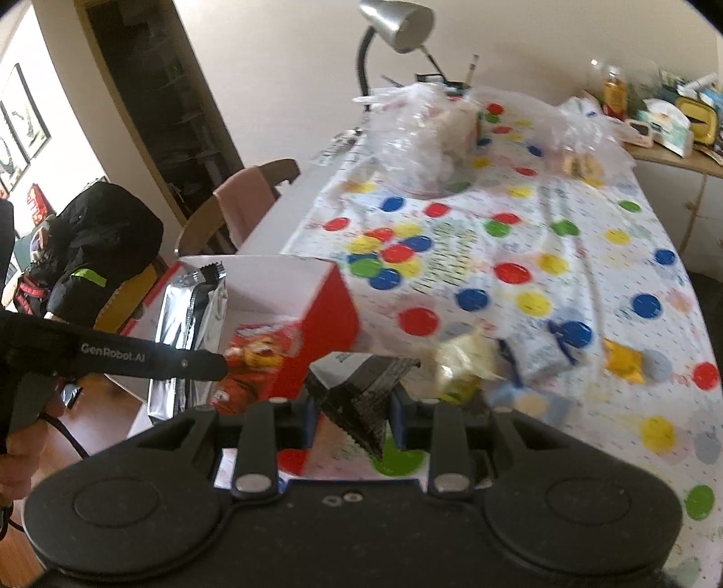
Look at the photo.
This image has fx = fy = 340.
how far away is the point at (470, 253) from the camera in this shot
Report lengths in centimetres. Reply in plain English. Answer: The depth of the point at (470, 253) is 46.0 cm.
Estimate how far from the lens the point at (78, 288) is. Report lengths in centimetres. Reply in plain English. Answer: The camera sees the point at (78, 288) at a depth of 126.1 cm.
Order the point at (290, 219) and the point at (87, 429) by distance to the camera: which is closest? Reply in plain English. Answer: The point at (290, 219) and the point at (87, 429) differ in depth, and the closer of them is the point at (290, 219).
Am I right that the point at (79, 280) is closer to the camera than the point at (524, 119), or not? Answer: No
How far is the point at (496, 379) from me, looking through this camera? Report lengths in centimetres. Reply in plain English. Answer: The depth of the point at (496, 379) is 29.8 cm.
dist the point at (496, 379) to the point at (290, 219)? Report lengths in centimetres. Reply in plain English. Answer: distance from the point at (496, 379) to the point at (290, 219) is roughly 51.5 cm
